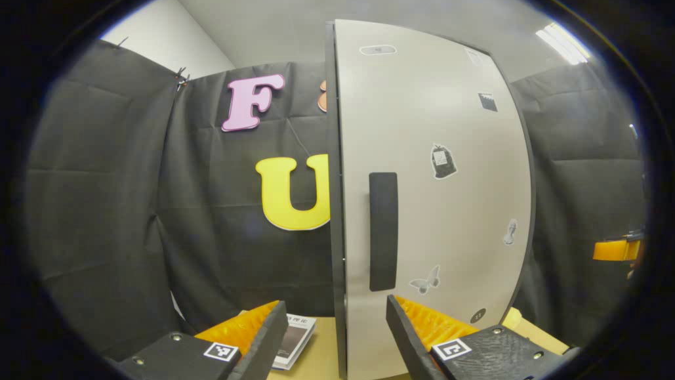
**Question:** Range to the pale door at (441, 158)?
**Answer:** Around 0.294 m

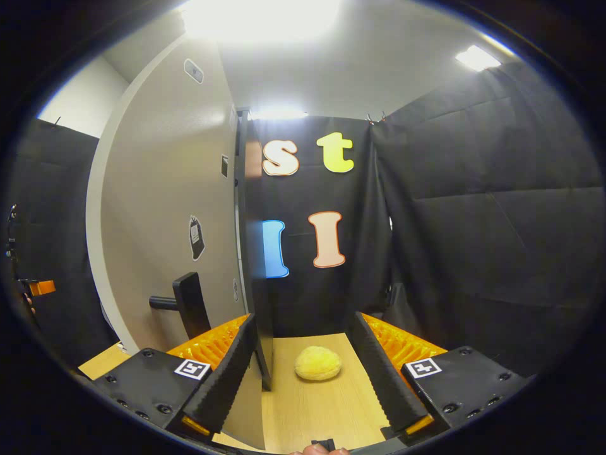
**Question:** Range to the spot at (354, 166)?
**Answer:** Around 1.021 m

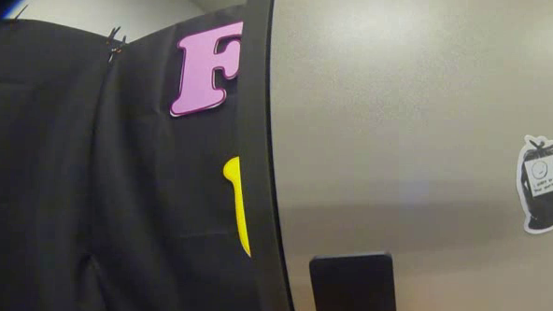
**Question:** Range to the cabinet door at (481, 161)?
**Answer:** Around 0.108 m

